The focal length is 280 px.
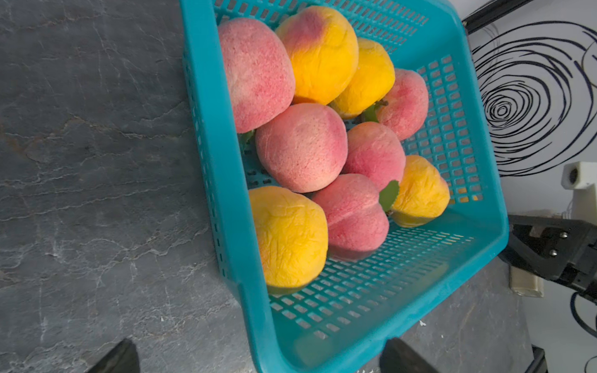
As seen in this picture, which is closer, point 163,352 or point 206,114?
point 206,114

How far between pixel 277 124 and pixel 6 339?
209 millimetres

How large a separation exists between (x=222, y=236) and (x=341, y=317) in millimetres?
100

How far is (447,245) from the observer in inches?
12.26

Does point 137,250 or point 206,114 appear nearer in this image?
point 206,114

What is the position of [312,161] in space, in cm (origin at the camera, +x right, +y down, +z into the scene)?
(0.9, -1.7, 21.9)

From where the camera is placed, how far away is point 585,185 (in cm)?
40.7

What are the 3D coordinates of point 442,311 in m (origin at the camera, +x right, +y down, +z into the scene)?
(0.206, 0.172, 0.438)

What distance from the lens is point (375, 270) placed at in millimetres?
250

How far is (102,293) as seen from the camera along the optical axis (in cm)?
16.3

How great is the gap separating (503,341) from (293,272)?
1.894ft

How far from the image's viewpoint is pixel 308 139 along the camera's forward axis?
21.5cm

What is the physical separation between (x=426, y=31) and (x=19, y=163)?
0.41 m

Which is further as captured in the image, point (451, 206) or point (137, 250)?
point (451, 206)

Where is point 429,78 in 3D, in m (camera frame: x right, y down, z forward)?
(0.162, -0.129, 0.385)

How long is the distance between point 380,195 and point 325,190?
6.7 cm

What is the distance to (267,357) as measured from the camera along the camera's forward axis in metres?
0.12

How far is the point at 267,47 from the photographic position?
184 millimetres

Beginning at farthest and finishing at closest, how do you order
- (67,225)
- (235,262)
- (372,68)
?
(372,68), (67,225), (235,262)

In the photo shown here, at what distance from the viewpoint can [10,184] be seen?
0.14m

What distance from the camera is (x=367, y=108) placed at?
0.33 meters

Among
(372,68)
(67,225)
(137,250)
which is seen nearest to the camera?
(67,225)

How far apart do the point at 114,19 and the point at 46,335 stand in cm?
20.8
